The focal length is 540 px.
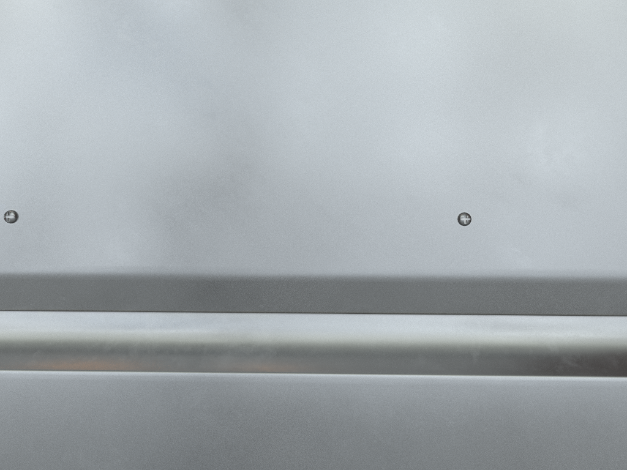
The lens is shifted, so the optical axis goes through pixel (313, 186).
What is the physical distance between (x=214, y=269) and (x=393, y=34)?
188 millimetres

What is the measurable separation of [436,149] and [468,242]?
0.20 feet

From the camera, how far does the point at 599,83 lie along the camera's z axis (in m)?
0.34

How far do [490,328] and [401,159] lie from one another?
0.12 m

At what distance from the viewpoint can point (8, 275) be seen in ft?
1.11

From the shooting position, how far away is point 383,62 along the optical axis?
13.6 inches

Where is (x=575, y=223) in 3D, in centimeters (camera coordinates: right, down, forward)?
(16, 2, 33)

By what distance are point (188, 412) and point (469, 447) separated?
0.16 m

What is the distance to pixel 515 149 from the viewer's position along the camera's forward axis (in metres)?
0.34

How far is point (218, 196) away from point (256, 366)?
0.11 meters

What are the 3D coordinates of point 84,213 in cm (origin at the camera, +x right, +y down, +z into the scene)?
(-14, 2, 34)

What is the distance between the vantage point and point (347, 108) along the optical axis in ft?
1.13

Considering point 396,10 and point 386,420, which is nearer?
point 386,420

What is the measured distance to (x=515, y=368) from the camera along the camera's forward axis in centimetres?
32

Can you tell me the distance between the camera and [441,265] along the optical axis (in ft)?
1.09

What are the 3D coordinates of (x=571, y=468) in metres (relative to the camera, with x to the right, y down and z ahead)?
(0.15, 0.16, 0.31)

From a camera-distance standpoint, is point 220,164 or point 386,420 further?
point 220,164

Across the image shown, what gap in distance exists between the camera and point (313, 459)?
1.03 ft

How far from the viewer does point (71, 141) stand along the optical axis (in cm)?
35

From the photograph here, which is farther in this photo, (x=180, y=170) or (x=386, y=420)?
(x=180, y=170)

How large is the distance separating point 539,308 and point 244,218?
192mm
